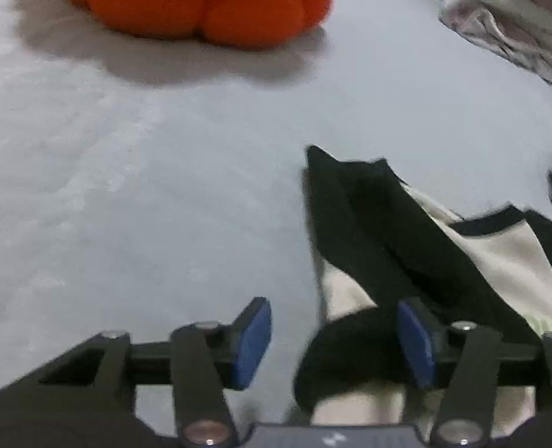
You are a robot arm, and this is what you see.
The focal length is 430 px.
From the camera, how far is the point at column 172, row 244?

The depth is 25.2 centimetres.

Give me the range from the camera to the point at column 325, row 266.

The camera is 25.6 centimetres from the point at column 325, row 266.

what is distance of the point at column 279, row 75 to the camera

Roughly 44.2 centimetres from the viewpoint.

